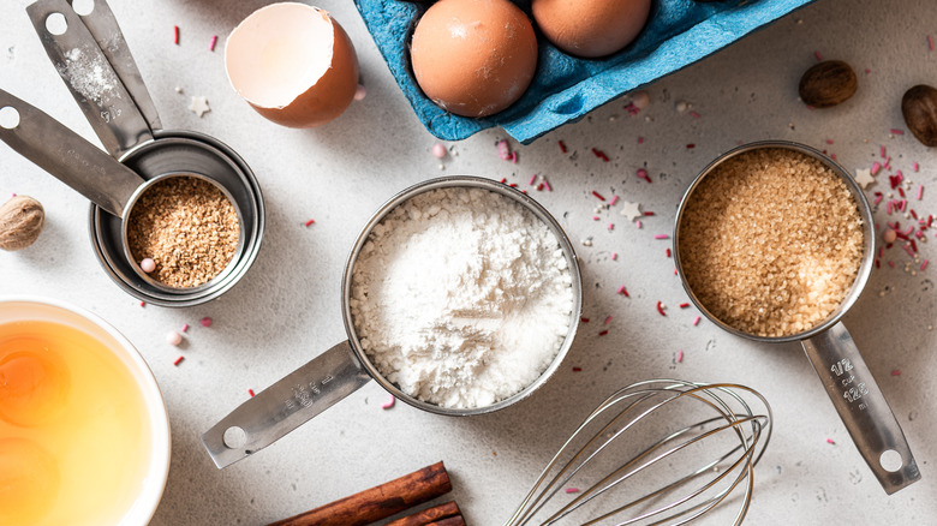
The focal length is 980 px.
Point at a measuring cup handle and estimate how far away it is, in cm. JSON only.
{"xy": [863, 407], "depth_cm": 35.0}
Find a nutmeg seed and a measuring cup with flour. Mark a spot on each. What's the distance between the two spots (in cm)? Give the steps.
Nutmeg seed: at (828, 84), depth ≈ 35.9 cm
Measuring cup with flour: at (433, 314), depth ≈ 33.1 cm
Difference across the image ≈ 16.5 cm
Depth difference = 35.9 - 33.1 = 2.8 cm
Distance = √(difference across the image² + depth difference²) = √(16.5² + 2.8²) = 16.7 cm
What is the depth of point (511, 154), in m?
0.368
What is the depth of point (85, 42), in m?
0.345
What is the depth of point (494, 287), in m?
0.333
